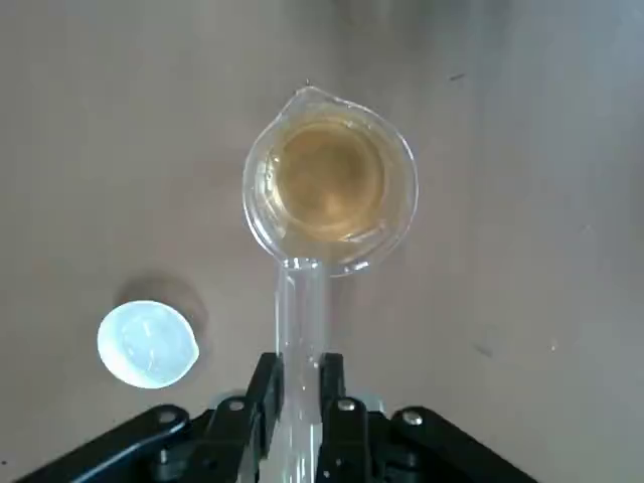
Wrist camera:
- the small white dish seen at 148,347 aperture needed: 7 cm.
